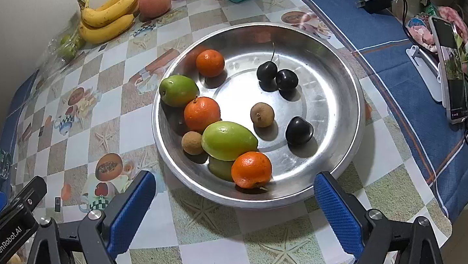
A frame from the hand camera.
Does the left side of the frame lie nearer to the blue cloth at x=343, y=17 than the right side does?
no

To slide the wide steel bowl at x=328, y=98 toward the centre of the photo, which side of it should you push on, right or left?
right

